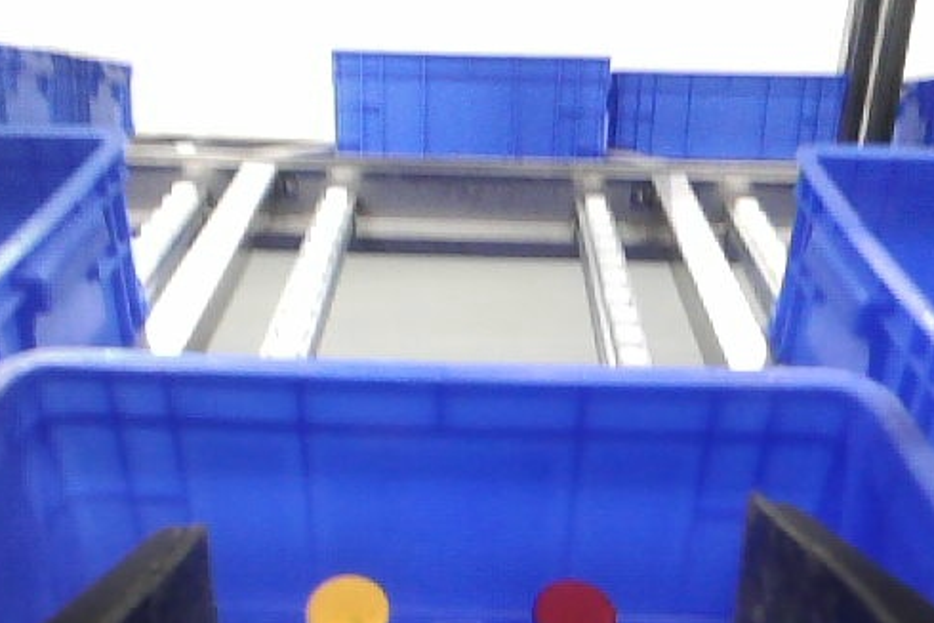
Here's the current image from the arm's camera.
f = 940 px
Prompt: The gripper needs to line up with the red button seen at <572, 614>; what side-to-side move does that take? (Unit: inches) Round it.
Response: right: 2 inches

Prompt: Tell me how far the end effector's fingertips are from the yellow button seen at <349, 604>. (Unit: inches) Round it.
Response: 13 inches

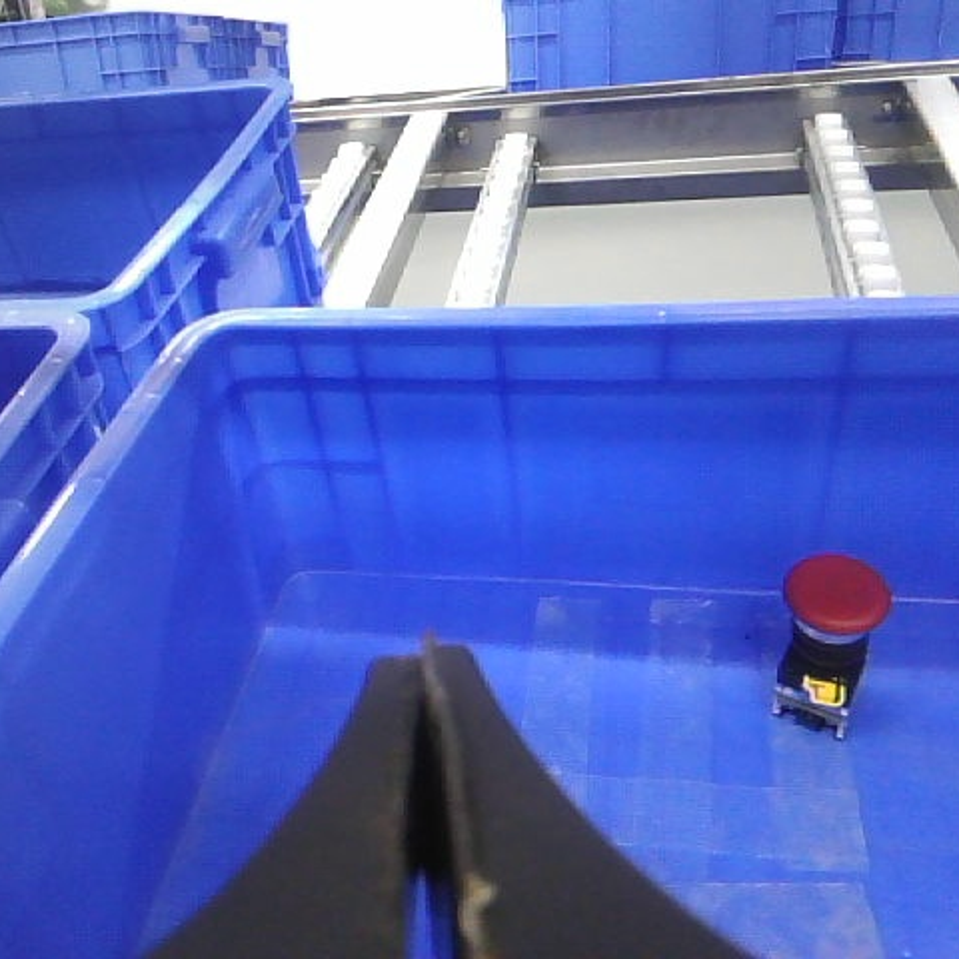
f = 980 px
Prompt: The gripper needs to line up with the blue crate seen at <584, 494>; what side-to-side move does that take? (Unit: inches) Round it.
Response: right: 3 inches

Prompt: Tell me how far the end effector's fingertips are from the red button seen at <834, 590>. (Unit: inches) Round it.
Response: 13 inches

